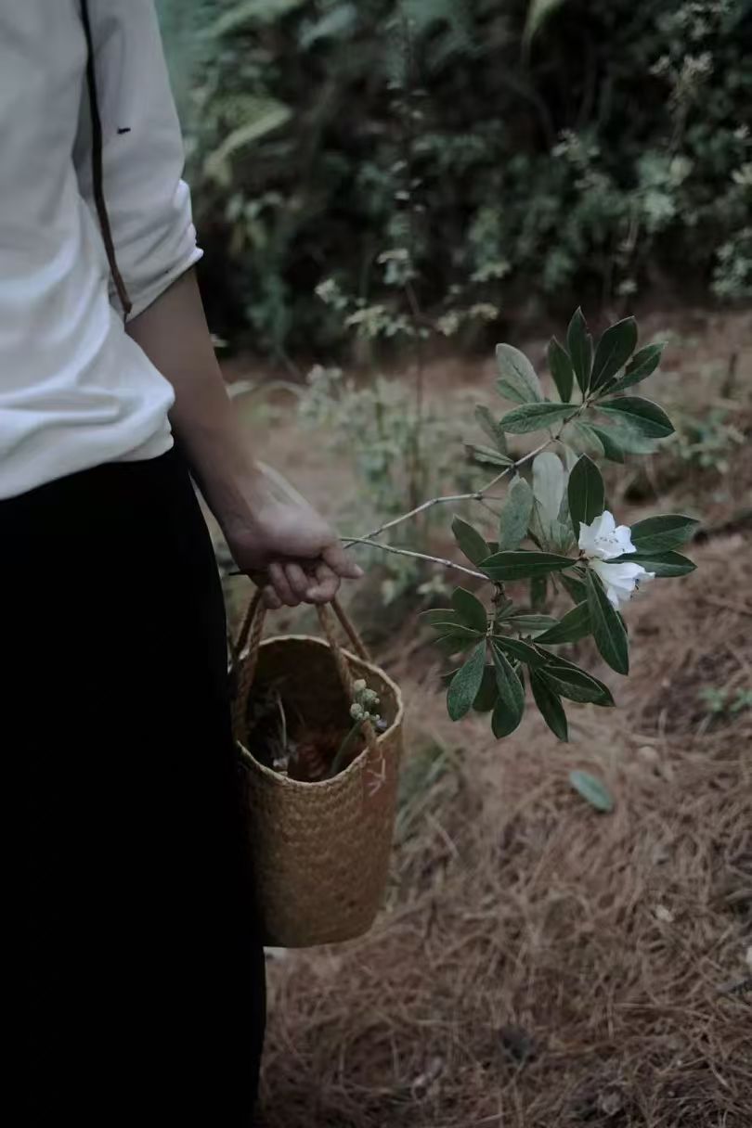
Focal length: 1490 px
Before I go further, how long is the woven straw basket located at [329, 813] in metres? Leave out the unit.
0.32
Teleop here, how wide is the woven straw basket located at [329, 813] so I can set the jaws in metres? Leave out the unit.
0.14
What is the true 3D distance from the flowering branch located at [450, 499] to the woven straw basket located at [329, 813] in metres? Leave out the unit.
0.31
